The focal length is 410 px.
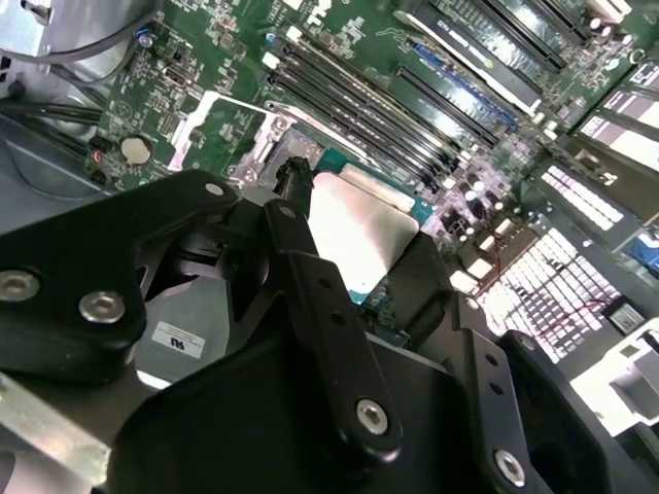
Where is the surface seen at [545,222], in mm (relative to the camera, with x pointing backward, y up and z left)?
(-301, 16, -161)

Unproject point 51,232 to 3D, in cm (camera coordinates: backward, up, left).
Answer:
(-7.2, 0.2, 4.9)

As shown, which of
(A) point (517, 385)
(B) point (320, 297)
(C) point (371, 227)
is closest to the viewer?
(B) point (320, 297)

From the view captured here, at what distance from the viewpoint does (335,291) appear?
3.47 inches

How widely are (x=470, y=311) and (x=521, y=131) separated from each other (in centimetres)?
22.6

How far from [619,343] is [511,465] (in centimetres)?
17.3

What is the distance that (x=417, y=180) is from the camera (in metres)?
0.31

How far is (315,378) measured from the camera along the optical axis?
2.70 inches

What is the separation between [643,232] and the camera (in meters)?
0.21

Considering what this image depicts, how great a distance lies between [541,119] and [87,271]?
0.806 ft

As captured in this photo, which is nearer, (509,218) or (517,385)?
(517,385)

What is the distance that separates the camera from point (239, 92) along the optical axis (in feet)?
0.91

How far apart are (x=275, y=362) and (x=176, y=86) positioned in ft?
0.84

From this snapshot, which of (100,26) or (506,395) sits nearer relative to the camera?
(506,395)

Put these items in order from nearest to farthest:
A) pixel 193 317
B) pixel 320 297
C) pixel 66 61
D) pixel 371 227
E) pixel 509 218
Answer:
pixel 320 297 → pixel 371 227 → pixel 66 61 → pixel 193 317 → pixel 509 218

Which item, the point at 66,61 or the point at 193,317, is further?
the point at 193,317

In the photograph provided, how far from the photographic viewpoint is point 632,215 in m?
0.22

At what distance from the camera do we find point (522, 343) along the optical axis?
4.46 inches

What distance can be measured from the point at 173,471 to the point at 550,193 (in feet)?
0.98

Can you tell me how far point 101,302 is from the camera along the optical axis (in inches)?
2.53

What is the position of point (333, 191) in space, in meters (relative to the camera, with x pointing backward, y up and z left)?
(-0.144, 0.018, -0.002)

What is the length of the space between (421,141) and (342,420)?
264 mm

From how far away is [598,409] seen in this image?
49.5cm
